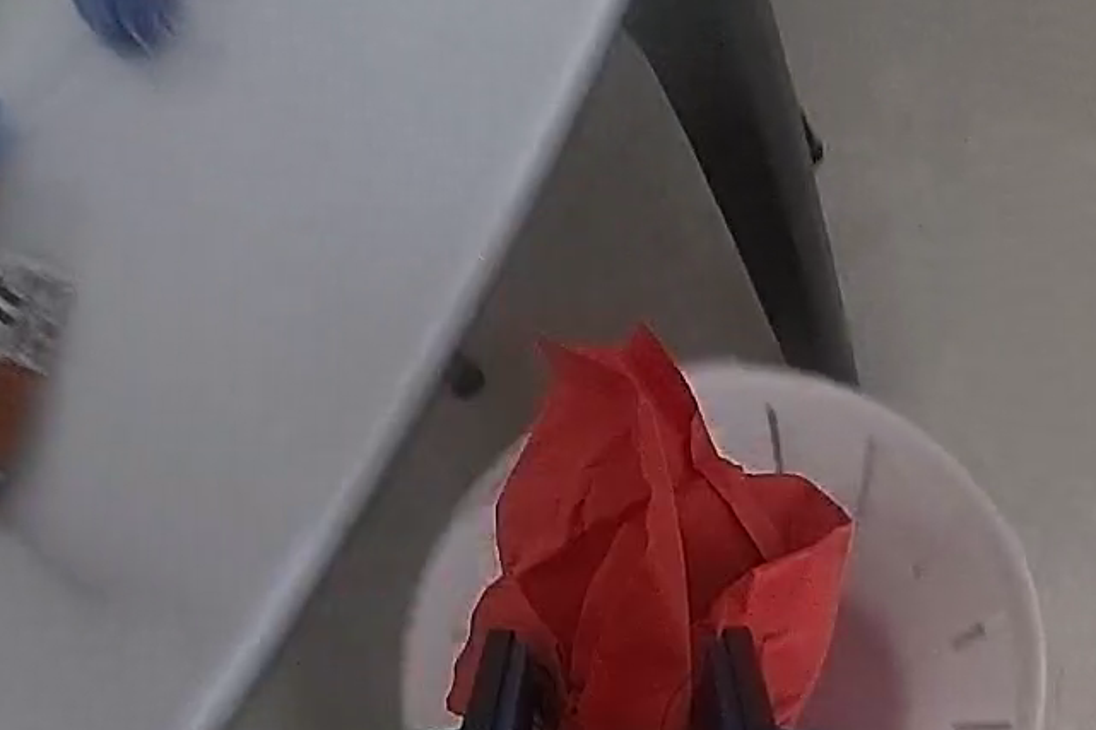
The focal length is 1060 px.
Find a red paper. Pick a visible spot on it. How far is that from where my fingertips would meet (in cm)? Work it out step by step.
Where the fingertips would meet: pixel (621, 693), depth ≈ 12.9 cm
Red paper: pixel (638, 544), depth ≈ 11.5 cm
Ahead = object depth - fingertip depth = 11.5 - 12.9 = -1.4 cm
Right of the fingertips ≈ 0.2 cm
Down from the fingertips ≈ -2.1 cm
Straight-line distance = sqrt(ahead^2 + right^2 + down^2) = sqrt((-1.4)^2 + 0.2^2 + (-2.1)^2) = 2.5 cm
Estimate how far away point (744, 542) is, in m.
0.119
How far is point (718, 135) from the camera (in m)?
0.523
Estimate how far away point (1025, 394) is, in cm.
88.9
